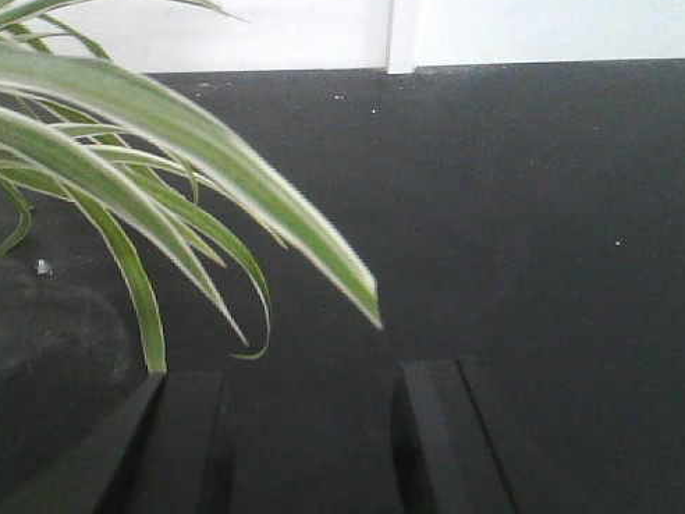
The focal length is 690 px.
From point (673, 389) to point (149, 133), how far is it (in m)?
0.333

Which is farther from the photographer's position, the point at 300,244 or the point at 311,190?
the point at 311,190

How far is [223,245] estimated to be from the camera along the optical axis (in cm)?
29.4

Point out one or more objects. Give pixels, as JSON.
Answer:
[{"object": "striped plant", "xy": [88, 116]}]

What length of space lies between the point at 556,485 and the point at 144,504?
5.0 cm

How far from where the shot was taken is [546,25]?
68.5 cm

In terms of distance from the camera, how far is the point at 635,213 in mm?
530

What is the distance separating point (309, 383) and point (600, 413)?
162 millimetres

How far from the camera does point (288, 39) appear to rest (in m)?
0.665

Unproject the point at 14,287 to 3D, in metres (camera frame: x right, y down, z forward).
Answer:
(-0.216, 0.020, 0.448)

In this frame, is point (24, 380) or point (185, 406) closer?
point (185, 406)

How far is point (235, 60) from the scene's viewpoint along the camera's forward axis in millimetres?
673

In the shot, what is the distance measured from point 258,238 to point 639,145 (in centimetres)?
34.4

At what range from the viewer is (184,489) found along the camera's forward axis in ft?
0.283

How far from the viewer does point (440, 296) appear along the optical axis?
0.457 m

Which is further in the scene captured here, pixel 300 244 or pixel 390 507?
pixel 390 507

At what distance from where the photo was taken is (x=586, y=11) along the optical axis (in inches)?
26.80

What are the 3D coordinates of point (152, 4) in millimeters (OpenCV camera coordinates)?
(-175, -232, 623)
